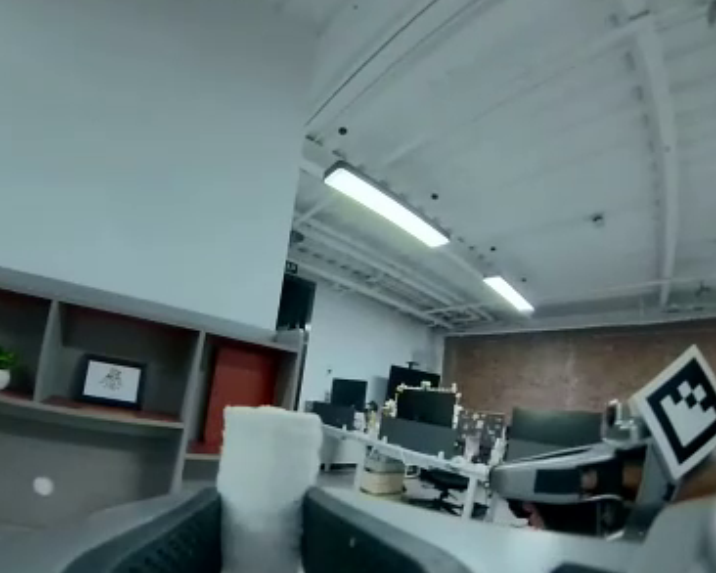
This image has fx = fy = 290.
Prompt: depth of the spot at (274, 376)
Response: 75.7 cm

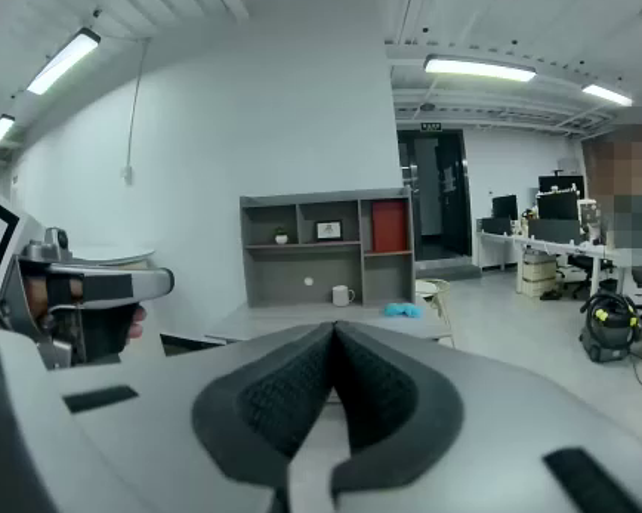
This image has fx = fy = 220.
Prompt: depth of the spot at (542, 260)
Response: 213.6 cm

